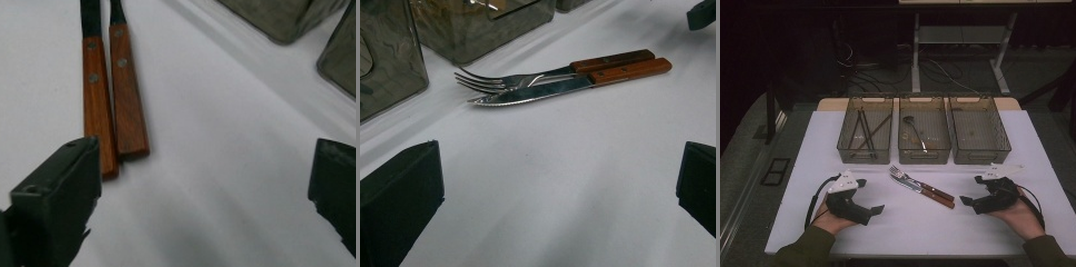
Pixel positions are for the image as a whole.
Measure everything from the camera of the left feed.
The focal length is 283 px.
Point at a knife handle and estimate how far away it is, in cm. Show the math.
Location: (96, 97)
Endpoints: (84, 110), (110, 107)
Span in pixels = √((110 - 84)² + (110 - 107)²) = 26 px
Physical span ≈ 1.4 cm
Depth = focal length · physical span / span in pixels = 283 · 1.4 / 26 = 15.2 cm
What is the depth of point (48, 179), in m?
0.066
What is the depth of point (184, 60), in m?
0.182
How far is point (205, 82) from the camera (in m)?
0.172
